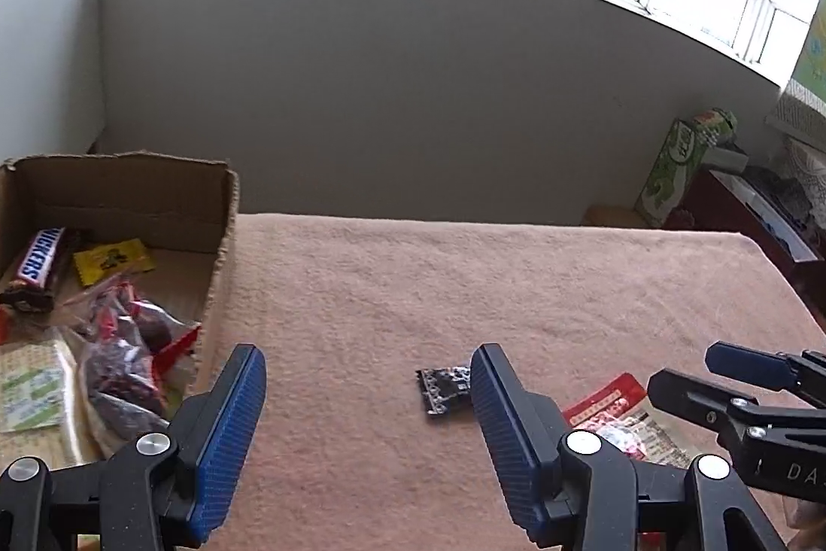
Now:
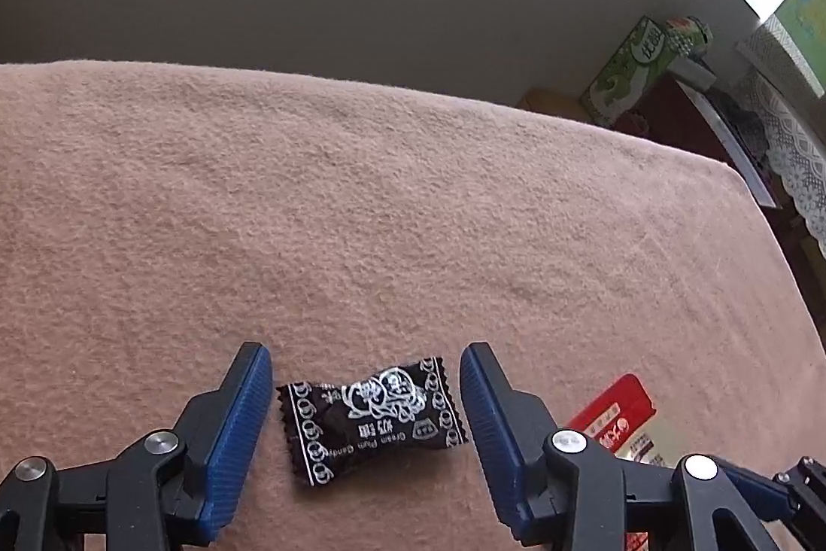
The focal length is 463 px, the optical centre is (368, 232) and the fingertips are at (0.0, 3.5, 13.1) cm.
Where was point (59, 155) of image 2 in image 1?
[280, 266]
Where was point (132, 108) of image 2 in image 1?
[317, 242]
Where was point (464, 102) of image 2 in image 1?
[517, 227]
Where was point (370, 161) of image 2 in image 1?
[456, 266]
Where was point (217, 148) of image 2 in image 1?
[371, 264]
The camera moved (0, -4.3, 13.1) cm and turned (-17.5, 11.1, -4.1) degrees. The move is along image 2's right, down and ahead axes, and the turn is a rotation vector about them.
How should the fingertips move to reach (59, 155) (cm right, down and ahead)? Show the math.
In image 1: (280, 266)
Lens distortion: too large to triangulate
Estimated depth ≈ 13.1 cm
Right of the camera ≈ -10.6 cm
Down from the camera ≈ -2.6 cm
Offset = (right, down, depth) − fingertips = (-10.6, -2.6, 13.1) − (0.0, 3.5, 13.1) = (-10.6, -6.1, 0.0) cm
If I closed now, would that point be between the fingertips? no
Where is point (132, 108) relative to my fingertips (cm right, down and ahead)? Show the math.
In image 1: (317, 242)
Lens distortion: too large to triangulate
Estimated depth ≈ 15.4 cm
Right of the camera ≈ -8.9 cm
Down from the camera ≈ -4.7 cm
Offset = (right, down, depth) − fingertips = (-8.9, -4.7, 15.4) − (0.0, 3.5, 13.1) = (-8.9, -8.2, 2.3) cm
If I closed now, would that point be between the fingertips? no
